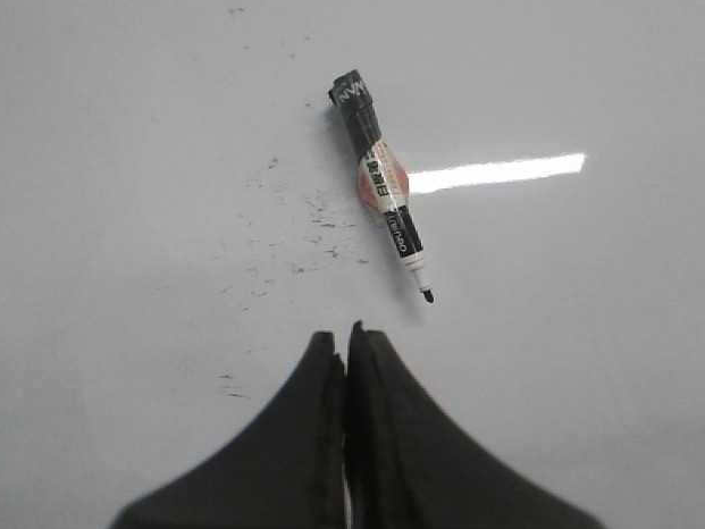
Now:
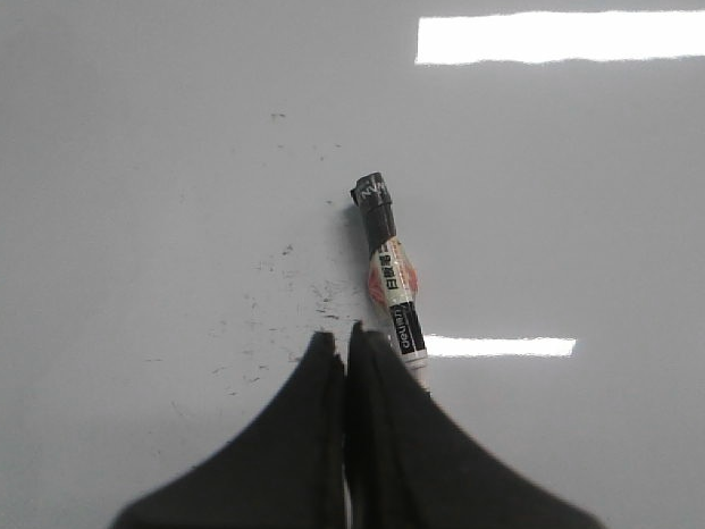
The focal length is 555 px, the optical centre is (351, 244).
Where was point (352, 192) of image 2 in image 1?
[330, 94]
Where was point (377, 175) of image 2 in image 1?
[354, 73]
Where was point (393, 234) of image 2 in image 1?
[378, 137]
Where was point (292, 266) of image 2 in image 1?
[280, 179]
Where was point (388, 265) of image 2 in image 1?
[377, 171]
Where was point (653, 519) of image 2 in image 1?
[647, 371]
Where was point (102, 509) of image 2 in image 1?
[148, 420]
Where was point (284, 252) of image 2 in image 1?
[270, 166]
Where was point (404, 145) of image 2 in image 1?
[381, 28]
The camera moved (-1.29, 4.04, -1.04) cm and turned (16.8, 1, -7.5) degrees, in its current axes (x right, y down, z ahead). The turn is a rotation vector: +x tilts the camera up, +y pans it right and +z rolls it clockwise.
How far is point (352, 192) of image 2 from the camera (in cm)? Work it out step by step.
Match in image 1: (330, 94)
Lens distortion: small
Without the rotation = (330, 94) rotated by (-16.8, -1, 7.5) degrees = (330, 258)
Parallax in y = 258 - 192 = 66 px
Pixels from centre = 258 - 244 = 14 px
Depth = (focal length * move down - pixels from centre * move ahead) / parallax = (555 * 4.04 - 14 * (-1.04)) / 66 = (2242.2 - (-14.56)) / 66 = 2256.76 / 66 = 34.2 cm
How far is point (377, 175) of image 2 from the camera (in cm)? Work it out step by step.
Match in image 1: (354, 73)
Lens distortion: small
Without the rotation = (354, 73) rotated by (-16.8, -1, 7.5) degrees = (355, 242)
Parallax in y = 242 - 175 = 67 px
Pixels from centre = 242 - 244 = -2 px
Depth = (focal length * move down - pixels from centre * move ahead) / parallax = (555 * 4.04 - (-2) * (-1.04)) / 67 = (2242.2 - 2.08) / 67 = 2240.12 / 67 = 33.4 cm
